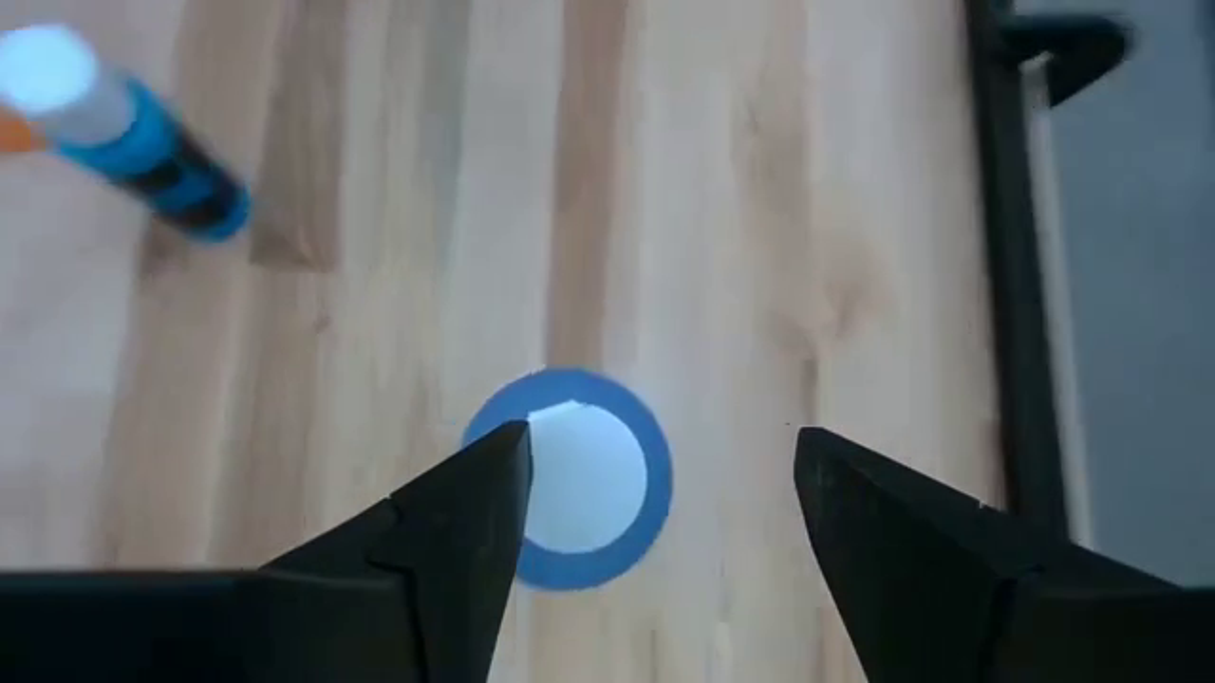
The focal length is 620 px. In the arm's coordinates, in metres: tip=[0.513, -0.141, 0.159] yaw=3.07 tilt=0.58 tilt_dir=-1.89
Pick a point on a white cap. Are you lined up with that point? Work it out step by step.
White cap: pixel (61, 88)
Where the gripper would land: (571, 462)
Error right in the picture ≈ -0.156 m
Error up in the picture ≈ 0.101 m
Picture right, in the arm's axes = (cos(yaw), sin(yaw)) = (cos(3.07), sin(3.07)) = (-0.997, 0.072)
Picture up, in the arm's axes = (-sin(yaw), cos(yaw)) = (-0.072, -0.997)
Move = error right * picture right + error up * picture up = -0.156 * (-0.997, 0.072) + 0.101 * (-0.072, -0.997) = (0.148, -0.112) m
Goal = tip + move = (0.513, -0.141) + (0.148, -0.112) = (0.661, -0.253) m
Length of the move = sqrt(0.148^2 + (-0.112)^2) = 0.186 m
Lined up (within 0.02 m)? 0.186 >= 0.02, so no
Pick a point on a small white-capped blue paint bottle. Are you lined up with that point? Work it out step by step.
Small white-capped blue paint bottle: pixel (99, 114)
Where the gripper would land: (571, 462)
Error right in the picture ≈ -0.151 m
Error up in the picture ≈ 0.099 m
Picture right, in the arm's axes = (cos(yaw), sin(yaw)) = (cos(3.07), sin(3.07)) = (-0.997, 0.072)
Picture up, in the arm's axes = (-sin(yaw), cos(yaw)) = (-0.072, -0.997)
Move = error right * picture right + error up * picture up = -0.151 * (-0.997, 0.072) + 0.099 * (-0.072, -0.997) = (0.143, -0.110) m
Goal = tip + move = (0.513, -0.141) + (0.143, -0.110) = (0.656, -0.251) m
Length of the move = sqrt(0.143^2 + (-0.110)^2) = 0.180 m
Lined up (within 0.02 m)? 0.180 >= 0.02, so no
